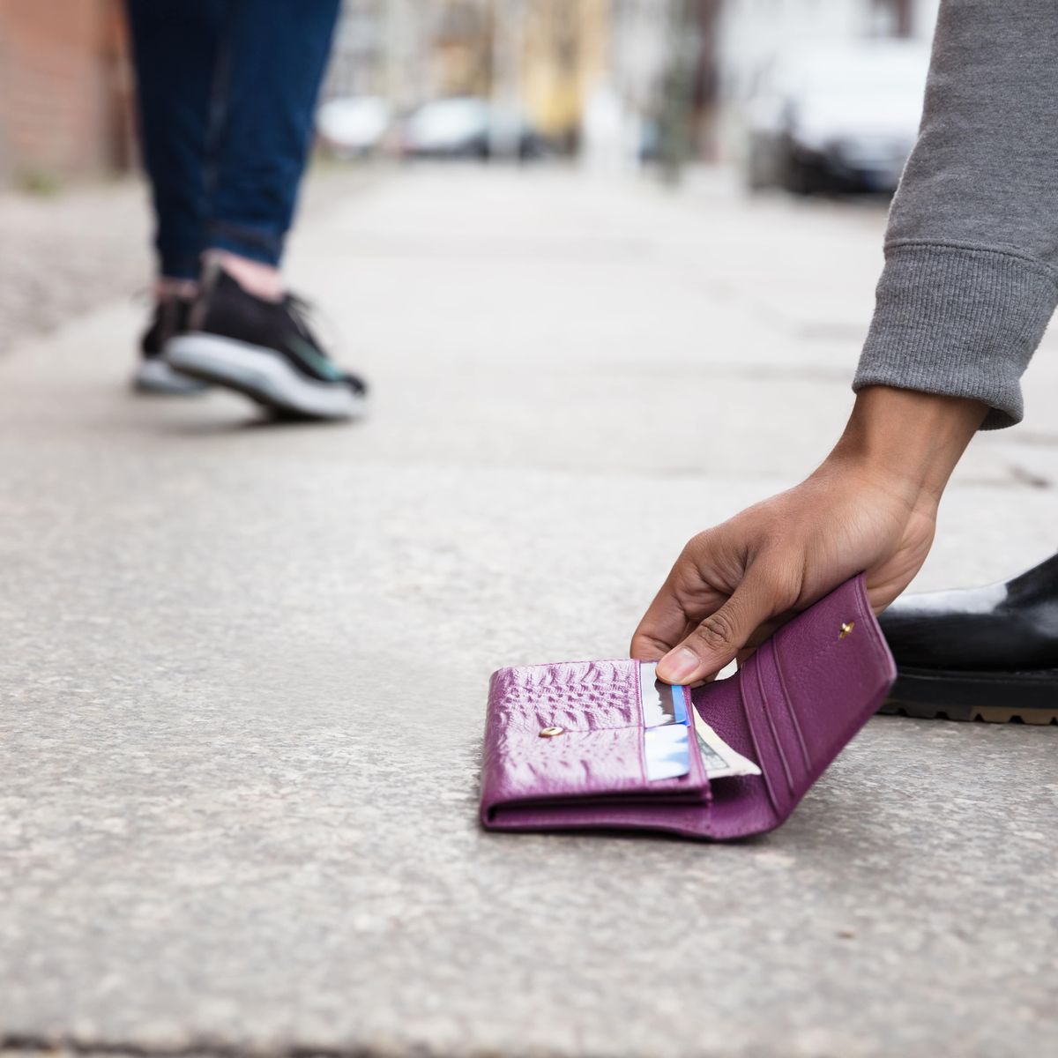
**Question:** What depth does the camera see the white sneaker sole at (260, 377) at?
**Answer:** 2.62 m.

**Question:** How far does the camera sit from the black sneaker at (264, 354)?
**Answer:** 2.62 m.

